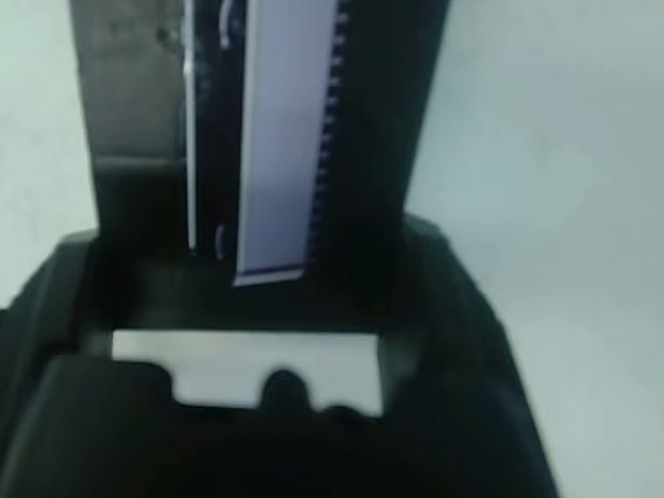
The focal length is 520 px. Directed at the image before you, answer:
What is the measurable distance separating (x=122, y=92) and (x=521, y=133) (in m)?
0.10

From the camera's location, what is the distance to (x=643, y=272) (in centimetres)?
16.2

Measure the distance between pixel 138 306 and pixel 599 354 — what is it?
0.434ft

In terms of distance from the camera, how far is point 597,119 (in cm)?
14.8

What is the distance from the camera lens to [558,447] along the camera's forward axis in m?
0.16

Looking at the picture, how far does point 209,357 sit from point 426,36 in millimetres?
86

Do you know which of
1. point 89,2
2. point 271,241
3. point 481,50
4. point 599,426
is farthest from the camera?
point 599,426

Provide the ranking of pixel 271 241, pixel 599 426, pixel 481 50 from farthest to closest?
pixel 599 426, pixel 481 50, pixel 271 241

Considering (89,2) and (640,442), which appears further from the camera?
(640,442)

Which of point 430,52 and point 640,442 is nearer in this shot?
point 430,52

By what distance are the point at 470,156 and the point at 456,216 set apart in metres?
0.01

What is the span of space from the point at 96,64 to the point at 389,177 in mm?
52

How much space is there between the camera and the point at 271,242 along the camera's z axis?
9.6 centimetres

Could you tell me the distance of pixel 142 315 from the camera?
0.322ft

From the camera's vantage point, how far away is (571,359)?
0.16m

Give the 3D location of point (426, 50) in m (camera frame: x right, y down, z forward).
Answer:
(0.014, -0.031, 0.086)

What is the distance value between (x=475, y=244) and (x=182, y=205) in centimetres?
8.3

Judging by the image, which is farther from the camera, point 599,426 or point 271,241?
point 599,426

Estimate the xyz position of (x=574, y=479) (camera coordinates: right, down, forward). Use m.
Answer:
(0.073, 0.070, 0.168)

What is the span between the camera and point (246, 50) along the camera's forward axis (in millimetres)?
80

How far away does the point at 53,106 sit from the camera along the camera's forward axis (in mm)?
112

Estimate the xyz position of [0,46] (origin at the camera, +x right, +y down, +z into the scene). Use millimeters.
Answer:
(-73, -45, 107)

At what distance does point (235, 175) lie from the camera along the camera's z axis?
0.292 ft
